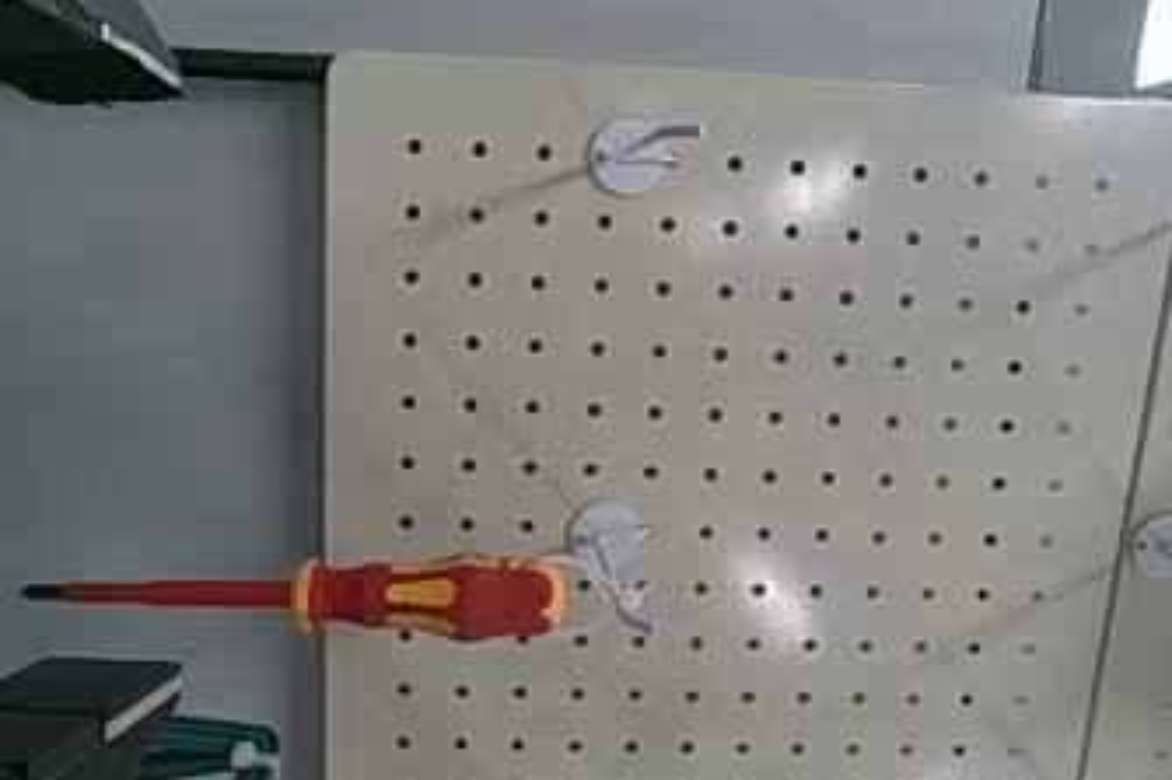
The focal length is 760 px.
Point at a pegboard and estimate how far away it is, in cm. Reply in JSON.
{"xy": [806, 351], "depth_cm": 35.8}
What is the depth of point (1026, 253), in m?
0.356
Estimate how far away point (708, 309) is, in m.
0.354
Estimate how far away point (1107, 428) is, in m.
0.371
